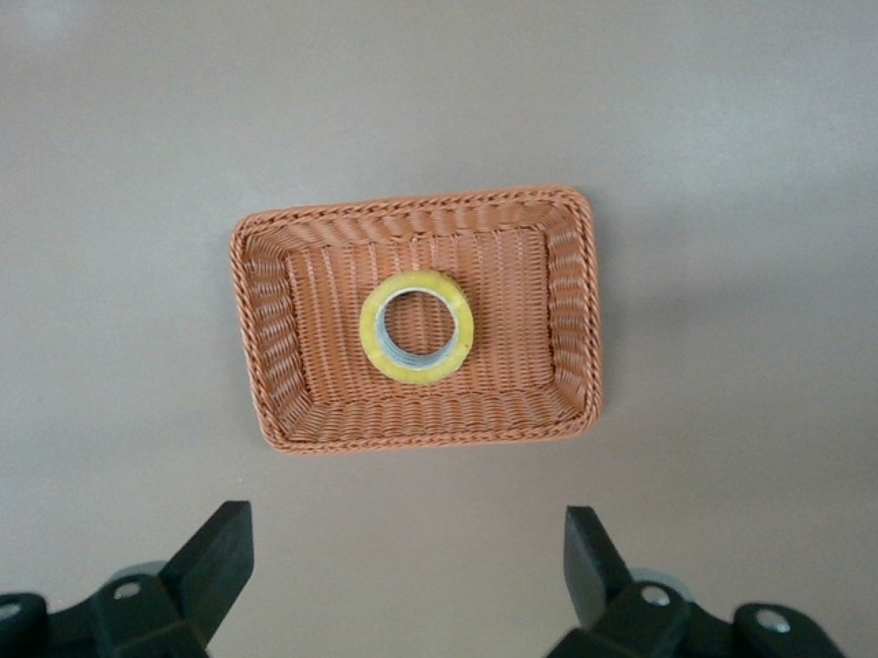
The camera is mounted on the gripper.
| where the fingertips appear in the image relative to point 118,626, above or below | above |
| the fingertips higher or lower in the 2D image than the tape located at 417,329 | lower |
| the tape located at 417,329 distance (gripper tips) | 41.7 cm |
